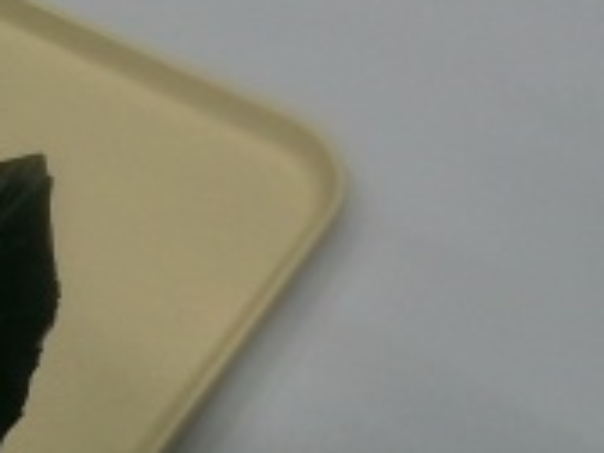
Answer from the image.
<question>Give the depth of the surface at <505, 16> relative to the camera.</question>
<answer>346 millimeters</answer>
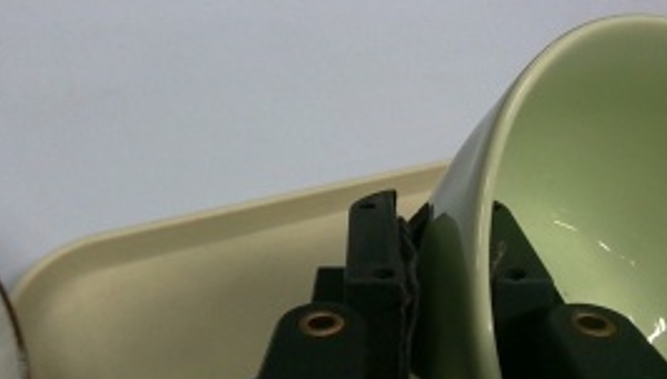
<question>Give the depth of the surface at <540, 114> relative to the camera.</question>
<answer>116 millimeters</answer>
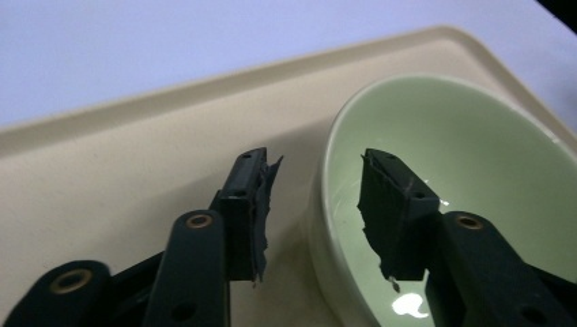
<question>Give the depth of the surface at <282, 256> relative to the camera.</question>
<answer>136 millimeters</answer>
